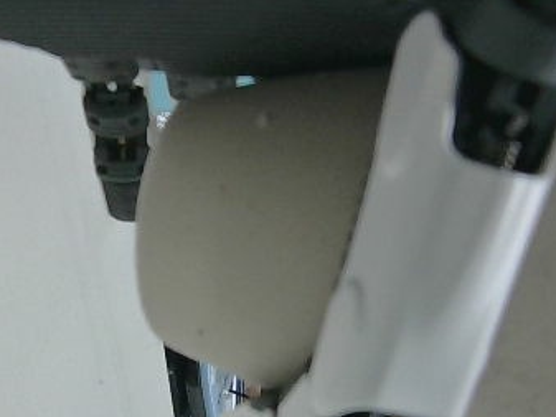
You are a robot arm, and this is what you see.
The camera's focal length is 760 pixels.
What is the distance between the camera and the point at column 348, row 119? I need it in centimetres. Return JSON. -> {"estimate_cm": 10.0}
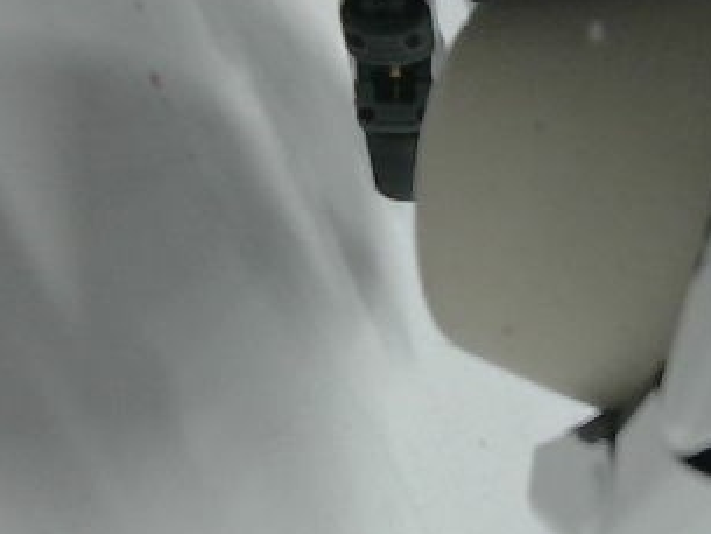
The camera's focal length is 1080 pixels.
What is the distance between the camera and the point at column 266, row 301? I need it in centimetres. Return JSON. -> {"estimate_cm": 21.6}
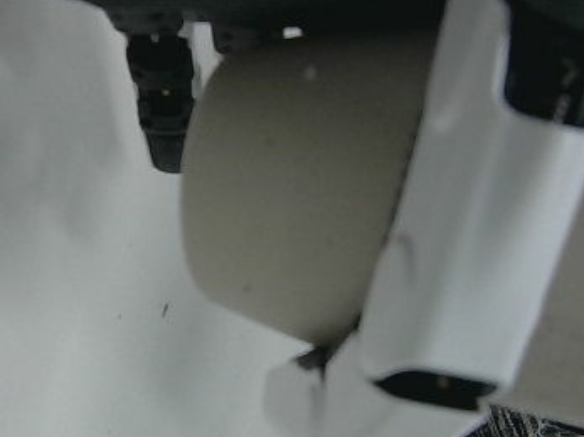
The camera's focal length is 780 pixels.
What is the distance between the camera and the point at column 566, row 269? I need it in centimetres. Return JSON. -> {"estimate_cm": 9.0}
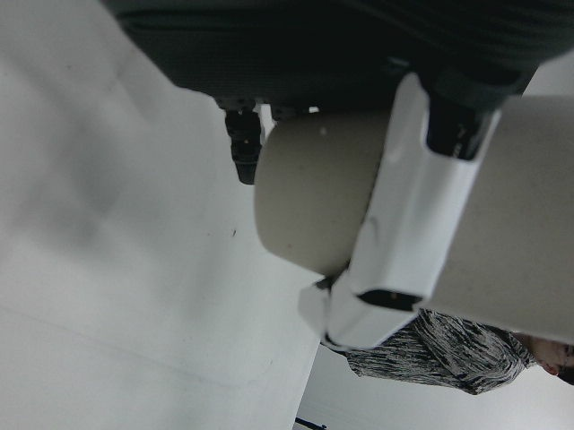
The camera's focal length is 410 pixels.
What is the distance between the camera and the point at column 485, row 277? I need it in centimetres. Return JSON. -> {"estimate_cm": 8.9}
